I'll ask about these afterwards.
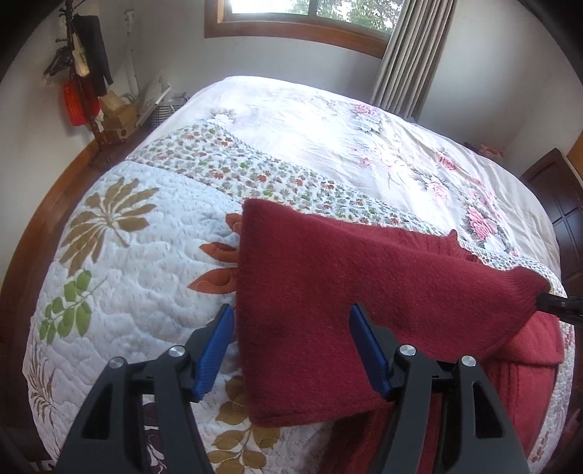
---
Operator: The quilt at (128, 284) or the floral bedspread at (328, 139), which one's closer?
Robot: The quilt
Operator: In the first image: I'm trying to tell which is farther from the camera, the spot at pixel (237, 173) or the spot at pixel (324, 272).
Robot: The spot at pixel (237, 173)
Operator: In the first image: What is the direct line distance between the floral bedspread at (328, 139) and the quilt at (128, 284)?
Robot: 28.2 in
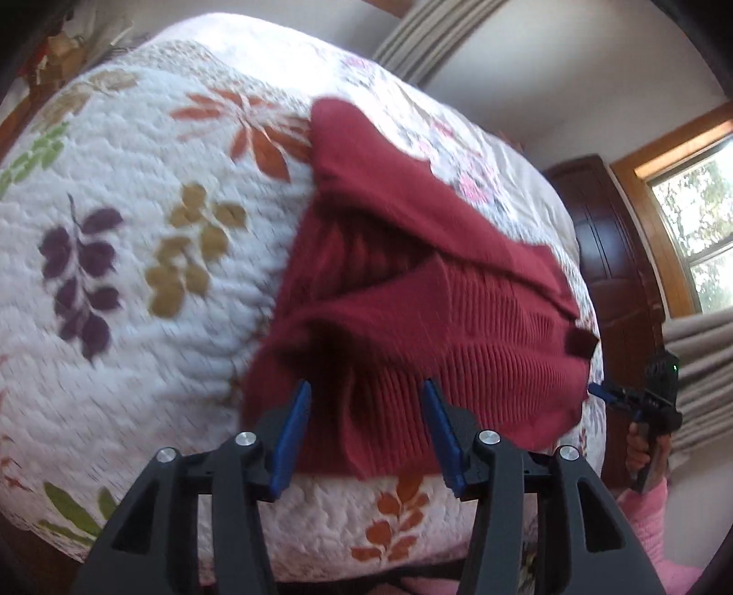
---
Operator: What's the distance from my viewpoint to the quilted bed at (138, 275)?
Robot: 4.8 in
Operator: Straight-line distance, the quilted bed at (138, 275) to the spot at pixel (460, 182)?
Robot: 32.9 in
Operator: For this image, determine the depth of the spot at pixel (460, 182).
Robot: 29.4 in
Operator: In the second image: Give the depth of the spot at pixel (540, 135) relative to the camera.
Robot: 58.2 in
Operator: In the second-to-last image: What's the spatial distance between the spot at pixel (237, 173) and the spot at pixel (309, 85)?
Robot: 61.0 in
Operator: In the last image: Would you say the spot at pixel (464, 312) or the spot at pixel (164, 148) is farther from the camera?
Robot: The spot at pixel (464, 312)
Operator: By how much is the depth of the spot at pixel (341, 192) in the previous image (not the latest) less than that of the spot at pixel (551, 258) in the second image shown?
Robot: 3.3 in
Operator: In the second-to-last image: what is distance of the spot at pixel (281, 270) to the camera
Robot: 5.8 in
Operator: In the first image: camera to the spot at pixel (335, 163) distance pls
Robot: 24.4 in
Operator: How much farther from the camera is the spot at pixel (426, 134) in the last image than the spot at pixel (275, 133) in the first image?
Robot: 4.7 in
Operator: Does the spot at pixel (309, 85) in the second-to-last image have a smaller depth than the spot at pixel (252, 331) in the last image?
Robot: No
